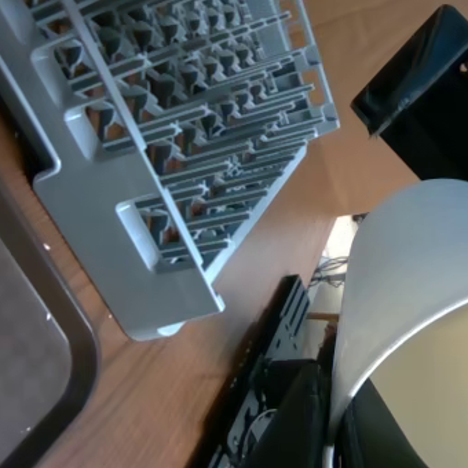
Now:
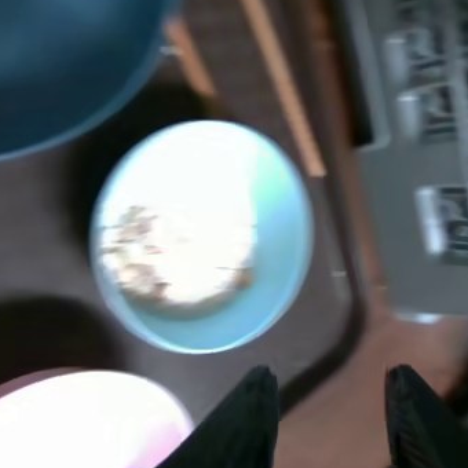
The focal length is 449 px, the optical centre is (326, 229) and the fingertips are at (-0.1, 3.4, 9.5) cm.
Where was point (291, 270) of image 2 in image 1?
out of view
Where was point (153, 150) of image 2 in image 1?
out of view
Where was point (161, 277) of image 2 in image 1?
out of view
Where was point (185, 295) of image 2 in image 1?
out of view
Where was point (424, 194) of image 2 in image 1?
[123, 211]
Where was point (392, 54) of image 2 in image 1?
[42, 72]
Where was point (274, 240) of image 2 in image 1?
out of view
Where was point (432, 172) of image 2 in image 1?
[125, 187]
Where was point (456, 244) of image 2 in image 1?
[165, 252]
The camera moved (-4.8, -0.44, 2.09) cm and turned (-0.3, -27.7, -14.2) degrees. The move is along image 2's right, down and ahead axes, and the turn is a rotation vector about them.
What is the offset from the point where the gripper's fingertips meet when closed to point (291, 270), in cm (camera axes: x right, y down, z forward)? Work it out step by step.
In image 1: out of view, so can't triangulate
Depth ~ 27.0 cm
Right of the camera = (x - centre x) * depth / focal length = (291 - 326) * 27.0 / 449 = -2.1 cm
Down from the camera = (y - centre y) * depth / focal length = (270 - 229) * 27.0 / 449 = 2.5 cm
From the fingertips = (right, down, depth) - fingertips = (-2.1, 2.5, 27.0) - (-0.1, 3.4, 9.5) = (-2.0, -0.9, 17.5) cm
Is that point where the fingertips would close? no
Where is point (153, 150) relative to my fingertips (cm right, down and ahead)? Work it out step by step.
In image 1: out of view, so can't triangulate
Depth ~ 22.2 cm
Right of the camera = (x - centre x) * depth / focal length = (153 - 326) * 22.2 / 449 = -8.6 cm
Down from the camera = (y - centre y) * depth / focal length = (150 - 229) * 22.2 / 449 = -3.9 cm
From the fingertips = (right, down, depth) - fingertips = (-8.6, -3.9, 22.2) - (-0.1, 3.4, 9.5) = (-8.5, -7.3, 12.7) cm
Is that point where the fingertips would close? no
